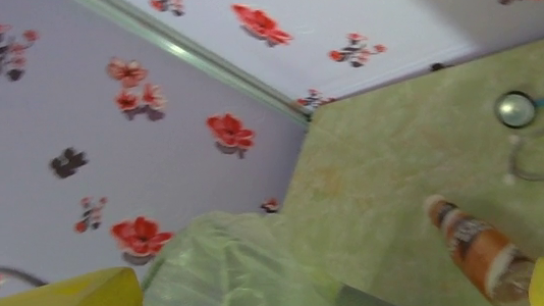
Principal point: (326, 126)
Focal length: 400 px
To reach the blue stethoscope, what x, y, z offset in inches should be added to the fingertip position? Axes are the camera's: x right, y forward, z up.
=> (8.9, 14.8, 2.2)
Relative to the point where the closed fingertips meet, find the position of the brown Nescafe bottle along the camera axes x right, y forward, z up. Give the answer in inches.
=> (6.0, 10.5, -3.6)
